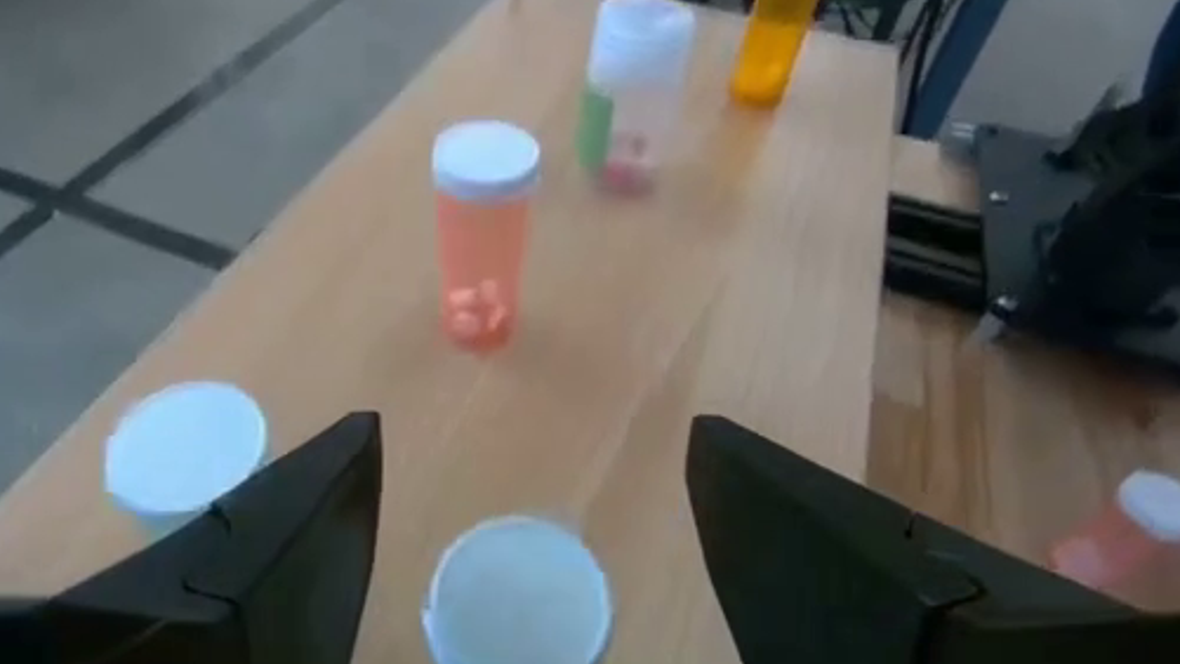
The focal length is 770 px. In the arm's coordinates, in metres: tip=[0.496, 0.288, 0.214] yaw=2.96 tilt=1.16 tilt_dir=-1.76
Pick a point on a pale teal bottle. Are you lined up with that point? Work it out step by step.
Pale teal bottle: pixel (519, 611)
Where the gripper would land if it went straight down: (526, 660)
Offset right in the picture ≈ -0.004 m
Offset up in the picture ≈ -0.017 m (measured in the arm's xy plane; from this camera angle, the point appears above the landing spot)
Picture right, in the arm's axes = (cos(yaw), sin(yaw)) = (cos(2.96), sin(2.96)) = (-0.984, 0.181)
Picture up, in the arm's axes = (-sin(yaw), cos(yaw)) = (-0.181, -0.984)
Move = offset right · picture right + offset up · picture up = -0.004 · (-0.984, 0.181) + (-0.017) · (-0.181, -0.984) = (0.007, 0.016) m
Target = tip + move = (0.496, 0.288) + (0.007, 0.016) = (0.503, 0.304) m
Length of the move = √(0.007² + 0.016²) = 0.017 m
Lined up (within 0.02 m)? 0.017 < 0.02, so yes
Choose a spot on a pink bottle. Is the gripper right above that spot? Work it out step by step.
Pink bottle: pixel (481, 231)
Where the gripper would land if it went straight down: (526, 660)
Offset right in the picture ≈ -0.010 m
Offset up in the picture ≈ 0.092 m
Picture right, in the arm's axes = (cos(yaw), sin(yaw)) = (cos(2.96), sin(2.96)) = (-0.984, 0.181)
Picture up, in the arm's axes = (-sin(yaw), cos(yaw)) = (-0.181, -0.984)
Move = offset right · picture right + offset up · picture up = -0.010 · (-0.984, 0.181) + 0.092 · (-0.181, -0.984) = (-0.007, -0.092) m
Target = tip + move = (0.496, 0.288) + (-0.007, -0.092) = (0.489, 0.196) m
Length of the move = √((-0.007)² + (-0.092)²) = 0.092 m
Lined up (within 0.02 m)? 0.092 ≥ 0.02, so no
